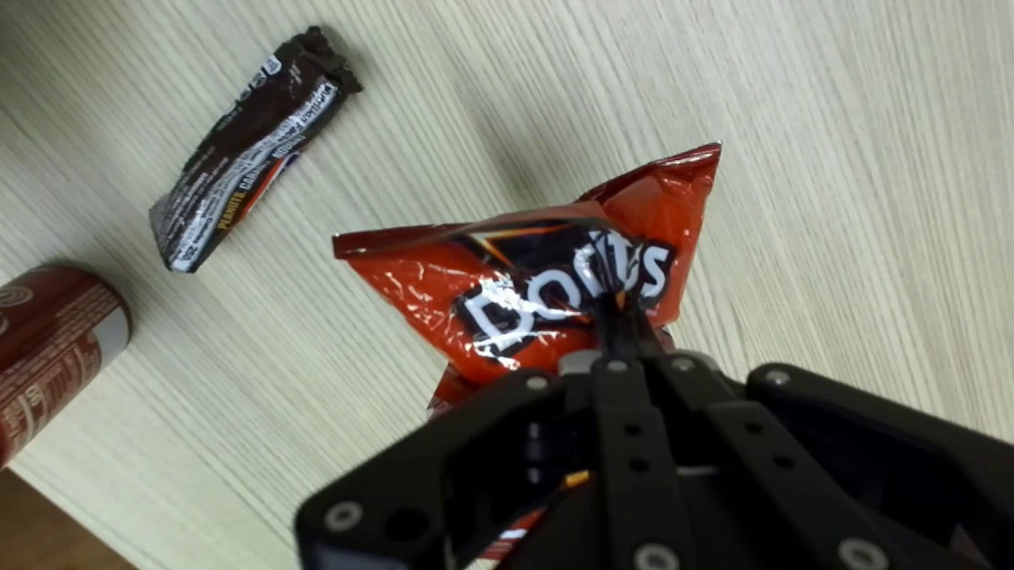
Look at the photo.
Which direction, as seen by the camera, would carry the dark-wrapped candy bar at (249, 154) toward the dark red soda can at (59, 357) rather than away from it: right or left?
left
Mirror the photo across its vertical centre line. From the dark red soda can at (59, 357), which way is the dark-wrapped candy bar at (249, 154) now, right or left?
left
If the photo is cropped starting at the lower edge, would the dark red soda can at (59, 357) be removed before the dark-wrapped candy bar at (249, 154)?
yes
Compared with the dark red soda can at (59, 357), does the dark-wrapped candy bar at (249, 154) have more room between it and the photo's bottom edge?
yes
